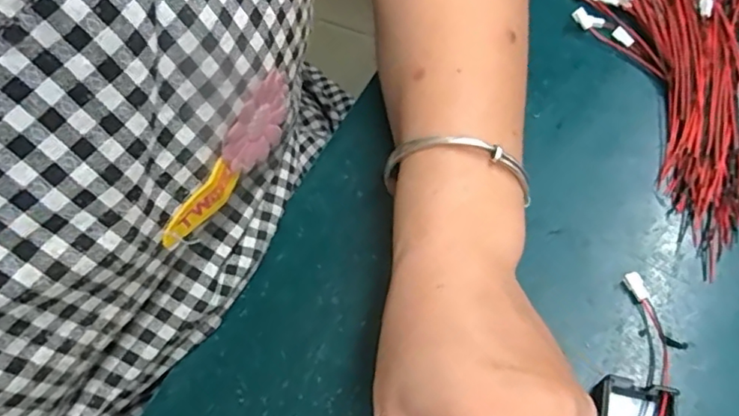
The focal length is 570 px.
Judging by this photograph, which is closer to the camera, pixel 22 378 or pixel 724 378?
pixel 22 378

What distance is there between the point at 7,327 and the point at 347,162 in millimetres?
179

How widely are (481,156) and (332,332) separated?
0.347ft

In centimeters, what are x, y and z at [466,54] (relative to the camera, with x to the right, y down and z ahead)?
(4.4, -6.9, 25.3)

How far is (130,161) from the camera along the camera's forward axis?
170 millimetres

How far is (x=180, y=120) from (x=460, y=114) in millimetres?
118

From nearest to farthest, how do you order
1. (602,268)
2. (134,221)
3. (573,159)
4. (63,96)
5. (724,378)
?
(63,96) < (134,221) < (724,378) < (602,268) < (573,159)

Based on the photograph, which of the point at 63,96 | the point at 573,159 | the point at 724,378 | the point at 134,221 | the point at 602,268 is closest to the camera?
the point at 63,96

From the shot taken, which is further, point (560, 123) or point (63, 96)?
point (560, 123)

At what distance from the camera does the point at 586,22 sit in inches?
13.43

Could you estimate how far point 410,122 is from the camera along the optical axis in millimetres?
257

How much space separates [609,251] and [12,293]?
0.792ft

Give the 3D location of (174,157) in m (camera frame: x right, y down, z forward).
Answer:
(-0.062, -0.016, 0.188)

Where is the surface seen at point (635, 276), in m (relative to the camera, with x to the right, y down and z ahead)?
(0.124, 0.032, 0.260)

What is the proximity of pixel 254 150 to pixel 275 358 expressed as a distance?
0.326 ft

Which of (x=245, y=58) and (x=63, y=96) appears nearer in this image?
(x=63, y=96)

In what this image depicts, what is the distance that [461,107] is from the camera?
248 mm

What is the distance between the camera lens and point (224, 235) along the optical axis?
254 millimetres

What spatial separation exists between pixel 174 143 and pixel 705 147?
256mm

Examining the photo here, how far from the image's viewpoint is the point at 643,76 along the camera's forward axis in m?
0.325

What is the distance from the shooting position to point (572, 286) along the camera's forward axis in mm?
270

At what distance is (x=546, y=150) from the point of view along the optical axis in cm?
30.6

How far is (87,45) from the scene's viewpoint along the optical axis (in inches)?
5.99
